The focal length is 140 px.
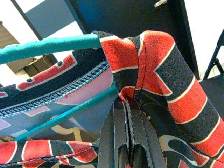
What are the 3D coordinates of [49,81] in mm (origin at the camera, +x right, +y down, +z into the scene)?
(-43, 0, 100)

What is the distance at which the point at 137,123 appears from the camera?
7.3 cm

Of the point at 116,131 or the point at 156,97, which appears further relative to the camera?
the point at 156,97

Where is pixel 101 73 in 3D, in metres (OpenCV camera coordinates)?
(-0.007, -0.006, 0.102)

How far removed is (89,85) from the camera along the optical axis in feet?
0.349

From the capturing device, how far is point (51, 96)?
105 mm

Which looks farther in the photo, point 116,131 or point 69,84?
point 69,84

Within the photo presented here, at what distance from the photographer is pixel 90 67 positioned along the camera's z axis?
0.351ft

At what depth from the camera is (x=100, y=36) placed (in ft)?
0.248

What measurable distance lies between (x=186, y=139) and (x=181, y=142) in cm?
2.1

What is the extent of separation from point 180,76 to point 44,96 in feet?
0.335

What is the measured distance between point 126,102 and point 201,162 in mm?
79

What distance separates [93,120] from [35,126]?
55 mm

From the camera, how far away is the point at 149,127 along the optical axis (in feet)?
0.234

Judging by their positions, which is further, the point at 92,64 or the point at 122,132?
the point at 92,64

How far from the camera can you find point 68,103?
0.114m

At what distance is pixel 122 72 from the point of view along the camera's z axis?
8.7 centimetres
